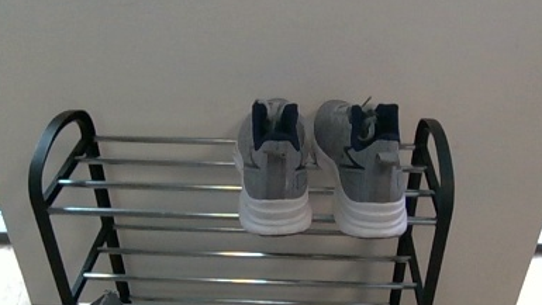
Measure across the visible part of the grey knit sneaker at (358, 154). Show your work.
True span ~ 14.6 cm
Edges: (354, 105), (365, 237)
Span in the image = sqrt((365 - 354)**2 + (237 - 105)**2) = 132 px
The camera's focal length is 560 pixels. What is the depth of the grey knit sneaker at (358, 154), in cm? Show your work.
Distance from the camera = focal length * true span / span in the image = 560 * 14.6 / 132 = 61.9 cm
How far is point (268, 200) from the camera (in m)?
0.632
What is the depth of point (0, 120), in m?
0.732
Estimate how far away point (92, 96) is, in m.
0.715
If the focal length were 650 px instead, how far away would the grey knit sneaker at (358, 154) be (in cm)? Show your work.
Distance from the camera = focal length * true span / span in the image = 650 * 14.6 / 132 = 71.9 cm
